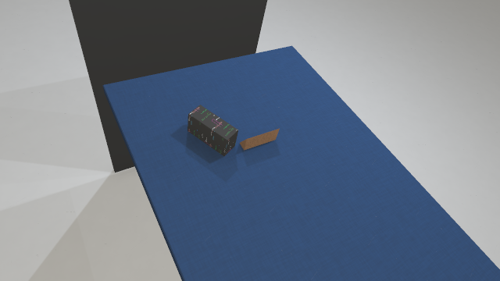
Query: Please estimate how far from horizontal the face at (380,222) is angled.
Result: Around 0 degrees.
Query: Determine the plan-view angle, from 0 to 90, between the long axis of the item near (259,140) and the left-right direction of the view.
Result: Around 29 degrees.
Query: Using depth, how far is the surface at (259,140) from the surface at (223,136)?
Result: Around 11 centimeters.
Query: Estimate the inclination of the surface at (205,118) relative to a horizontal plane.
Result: Around 0 degrees.
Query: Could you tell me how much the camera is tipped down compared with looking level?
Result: Around 50 degrees.
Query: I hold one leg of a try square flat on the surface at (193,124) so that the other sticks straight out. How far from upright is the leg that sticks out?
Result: Around 90 degrees.
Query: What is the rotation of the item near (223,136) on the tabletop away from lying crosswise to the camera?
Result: Around 35 degrees.
